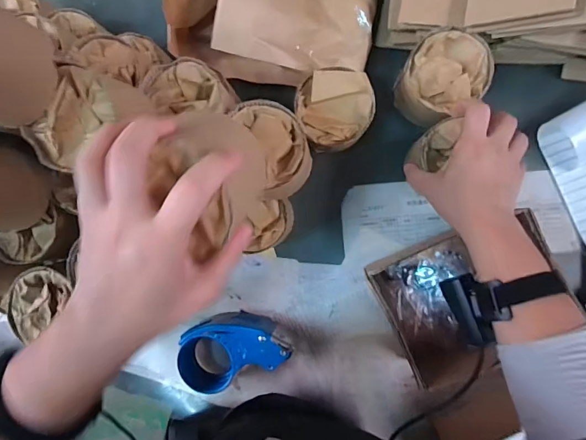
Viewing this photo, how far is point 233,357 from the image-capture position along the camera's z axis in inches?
19.17

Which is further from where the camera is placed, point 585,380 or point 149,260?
point 585,380

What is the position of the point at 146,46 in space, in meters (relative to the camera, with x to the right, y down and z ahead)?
(-0.188, -0.221, 0.470)

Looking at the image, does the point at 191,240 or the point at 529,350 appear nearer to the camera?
the point at 191,240

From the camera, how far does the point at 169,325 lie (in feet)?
0.77

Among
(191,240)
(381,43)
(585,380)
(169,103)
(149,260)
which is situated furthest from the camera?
(381,43)

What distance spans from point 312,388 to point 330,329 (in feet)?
0.28

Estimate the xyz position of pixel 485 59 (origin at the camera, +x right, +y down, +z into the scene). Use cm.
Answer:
(20.9, -17.6, 43.0)

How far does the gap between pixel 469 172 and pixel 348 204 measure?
177mm

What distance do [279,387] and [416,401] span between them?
181 mm

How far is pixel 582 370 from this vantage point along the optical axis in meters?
0.31

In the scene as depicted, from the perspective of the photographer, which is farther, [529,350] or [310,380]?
[310,380]

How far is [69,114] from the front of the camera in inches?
12.91

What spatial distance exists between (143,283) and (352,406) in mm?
409

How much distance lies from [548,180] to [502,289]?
0.23 m

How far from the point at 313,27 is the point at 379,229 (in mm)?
273

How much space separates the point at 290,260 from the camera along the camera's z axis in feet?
1.76

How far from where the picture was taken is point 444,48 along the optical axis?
1.458 feet

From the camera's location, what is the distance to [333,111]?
0.46 meters

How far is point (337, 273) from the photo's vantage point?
20.77 inches

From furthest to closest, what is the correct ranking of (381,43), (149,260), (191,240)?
(381,43) > (191,240) > (149,260)

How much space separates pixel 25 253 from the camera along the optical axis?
0.41 metres

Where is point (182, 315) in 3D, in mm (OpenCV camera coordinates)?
(-72, 62, 240)
